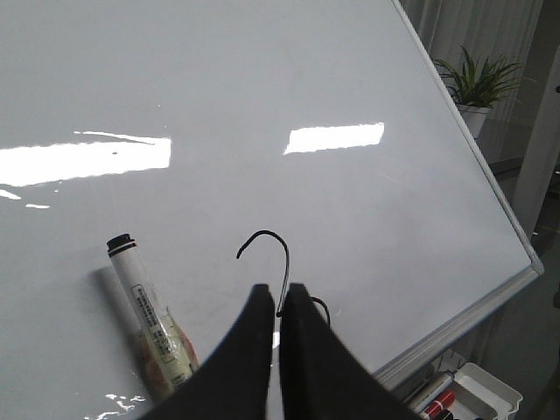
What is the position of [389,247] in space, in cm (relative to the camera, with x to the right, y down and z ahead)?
(10.9, 5.5, 43.2)

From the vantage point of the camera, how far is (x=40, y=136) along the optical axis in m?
0.269

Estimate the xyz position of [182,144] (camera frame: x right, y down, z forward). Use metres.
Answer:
(-0.075, -0.036, 0.330)

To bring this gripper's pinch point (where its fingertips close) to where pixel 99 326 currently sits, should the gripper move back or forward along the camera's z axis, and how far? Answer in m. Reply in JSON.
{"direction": "forward", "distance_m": 0.129}

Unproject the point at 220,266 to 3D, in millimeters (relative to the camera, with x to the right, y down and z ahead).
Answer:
(-43, 53, 308)

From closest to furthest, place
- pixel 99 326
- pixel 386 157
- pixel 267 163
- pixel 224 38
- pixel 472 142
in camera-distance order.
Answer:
pixel 99 326 → pixel 267 163 → pixel 224 38 → pixel 386 157 → pixel 472 142

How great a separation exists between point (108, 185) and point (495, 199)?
532mm

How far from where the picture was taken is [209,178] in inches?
13.08

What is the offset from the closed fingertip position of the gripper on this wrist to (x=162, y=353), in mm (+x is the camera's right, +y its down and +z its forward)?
(-63, 54, 117)

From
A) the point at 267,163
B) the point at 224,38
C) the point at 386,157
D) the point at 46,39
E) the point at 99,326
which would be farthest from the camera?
the point at 386,157

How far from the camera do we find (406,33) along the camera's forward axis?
2.133ft

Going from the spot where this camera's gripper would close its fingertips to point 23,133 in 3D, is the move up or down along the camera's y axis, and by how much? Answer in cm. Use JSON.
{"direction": "up", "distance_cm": 6.9}

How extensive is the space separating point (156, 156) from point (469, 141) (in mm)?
490

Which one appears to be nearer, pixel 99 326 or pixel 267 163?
pixel 99 326

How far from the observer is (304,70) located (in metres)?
0.464

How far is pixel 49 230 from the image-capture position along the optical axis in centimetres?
25.1

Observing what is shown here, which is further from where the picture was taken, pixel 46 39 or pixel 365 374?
pixel 46 39

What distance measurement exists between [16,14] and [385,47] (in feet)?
1.464

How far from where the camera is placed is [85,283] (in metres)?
0.250

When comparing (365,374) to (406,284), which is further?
(406,284)

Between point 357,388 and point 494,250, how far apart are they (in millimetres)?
555

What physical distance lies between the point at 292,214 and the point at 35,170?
0.636ft

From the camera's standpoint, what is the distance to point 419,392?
55.6 cm

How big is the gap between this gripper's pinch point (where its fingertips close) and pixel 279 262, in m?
0.226

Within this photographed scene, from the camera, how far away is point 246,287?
0.314 meters

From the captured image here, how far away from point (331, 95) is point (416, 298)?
0.230m

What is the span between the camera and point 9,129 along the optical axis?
0.849 ft
